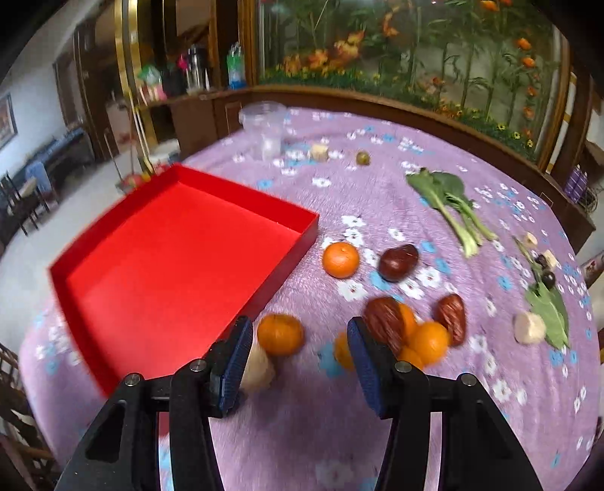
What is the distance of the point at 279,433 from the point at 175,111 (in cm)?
176.7

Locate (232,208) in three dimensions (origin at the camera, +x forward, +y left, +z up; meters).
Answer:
(0.263, 0.078, 0.062)

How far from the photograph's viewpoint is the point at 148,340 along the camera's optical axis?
0.521ft

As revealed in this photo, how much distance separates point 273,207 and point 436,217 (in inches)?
8.37

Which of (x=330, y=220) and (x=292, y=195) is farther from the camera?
(x=292, y=195)

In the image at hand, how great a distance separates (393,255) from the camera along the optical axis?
194 millimetres

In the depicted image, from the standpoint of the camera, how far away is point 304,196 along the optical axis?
288 millimetres

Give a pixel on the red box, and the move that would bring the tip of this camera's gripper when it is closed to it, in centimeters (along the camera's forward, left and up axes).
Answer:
[302,241], offset (7.4, -0.2, 5.3)

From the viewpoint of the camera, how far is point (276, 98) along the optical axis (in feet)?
3.62

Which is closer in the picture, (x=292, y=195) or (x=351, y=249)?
(x=351, y=249)

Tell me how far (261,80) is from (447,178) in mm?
1328

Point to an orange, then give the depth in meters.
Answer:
(280, 334), 0.146 meters

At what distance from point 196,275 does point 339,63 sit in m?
1.29

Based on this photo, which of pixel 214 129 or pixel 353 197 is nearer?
pixel 353 197

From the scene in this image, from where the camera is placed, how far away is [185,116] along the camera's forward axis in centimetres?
120.3

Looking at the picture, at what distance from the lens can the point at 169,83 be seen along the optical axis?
3.401 feet

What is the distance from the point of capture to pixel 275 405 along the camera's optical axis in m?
0.14

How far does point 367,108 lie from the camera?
3.201 ft

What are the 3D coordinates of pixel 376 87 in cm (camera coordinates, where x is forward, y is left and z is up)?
(91.8, -41.3, 91.5)
